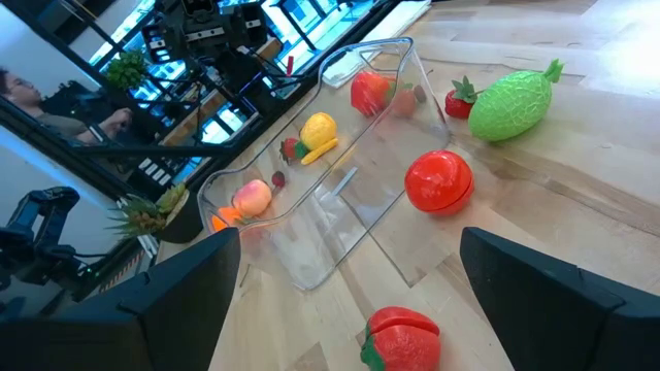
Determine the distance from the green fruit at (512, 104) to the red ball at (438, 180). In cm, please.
Roughly 8.4 cm in a straight line.
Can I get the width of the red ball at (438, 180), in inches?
Somewhere near 2.1 in.
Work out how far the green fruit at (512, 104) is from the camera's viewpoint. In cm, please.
The camera is 26.3 cm from the green fruit at (512, 104).
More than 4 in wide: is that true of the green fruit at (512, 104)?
no
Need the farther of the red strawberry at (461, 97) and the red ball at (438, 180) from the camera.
I think the red strawberry.
